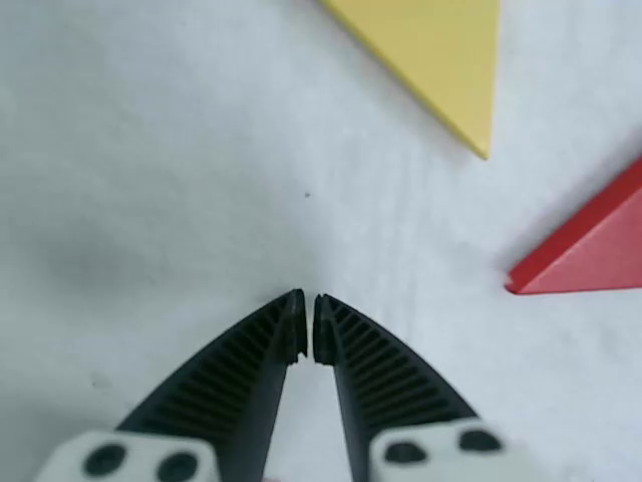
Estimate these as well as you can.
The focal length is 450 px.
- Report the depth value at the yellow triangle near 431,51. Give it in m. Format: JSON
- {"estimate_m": 0.095}
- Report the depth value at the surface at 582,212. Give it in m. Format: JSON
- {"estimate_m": 0.114}
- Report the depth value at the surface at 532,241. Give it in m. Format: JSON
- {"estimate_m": 0.119}
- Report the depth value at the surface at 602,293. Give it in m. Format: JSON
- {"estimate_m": 0.124}
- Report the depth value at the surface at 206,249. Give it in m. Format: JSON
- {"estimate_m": 0.119}
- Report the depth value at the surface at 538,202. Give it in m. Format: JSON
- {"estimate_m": 0.115}
